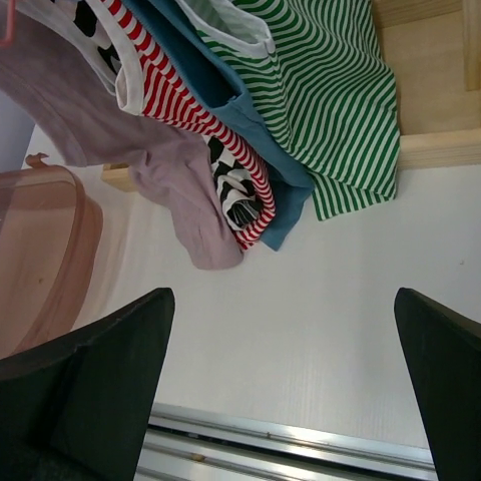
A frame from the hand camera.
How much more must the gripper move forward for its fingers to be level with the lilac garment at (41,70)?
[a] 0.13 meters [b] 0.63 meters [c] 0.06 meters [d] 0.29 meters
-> d
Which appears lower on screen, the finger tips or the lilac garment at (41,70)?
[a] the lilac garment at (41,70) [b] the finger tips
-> b
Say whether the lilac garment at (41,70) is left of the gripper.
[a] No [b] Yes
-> b
